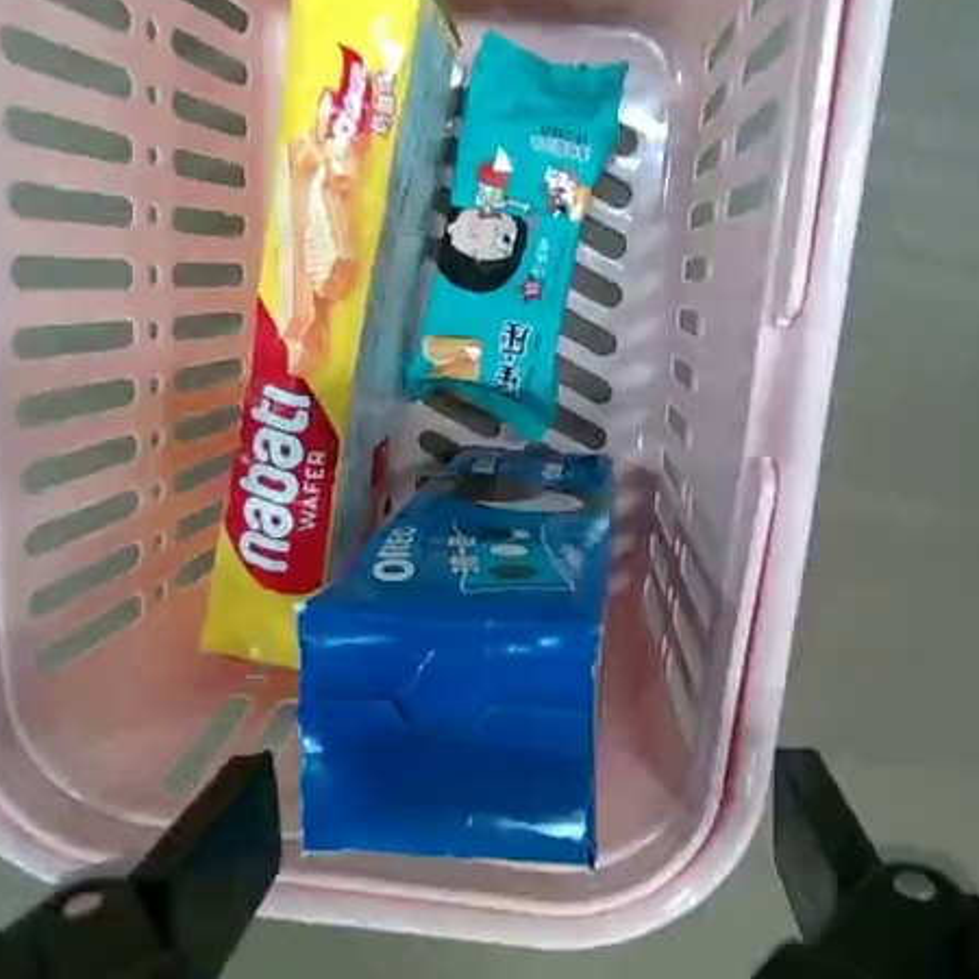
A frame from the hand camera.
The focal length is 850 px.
The gripper is lined up with the blue packet at 457,686 once it moves 1.5 centimeters to the left and 1.0 centimeters up.
Seen from the wrist camera, the teal packet at 514,229 is offset from the fingertips by 1.3 centimeters to the left.
From the end effector fingertips to the yellow packet at 318,327 it is 12.9 centimeters.
The z-distance from the camera to the teal packet at 514,229 is 27.6 centimeters.
The up/down move of the end effector in its own frame that lines it up with the teal packet at 514,229 is 11.6 centimeters up.
Moving straight along its axis, the tool tip reaches the level of the blue packet at 457,686 after 0.7 centimeters.
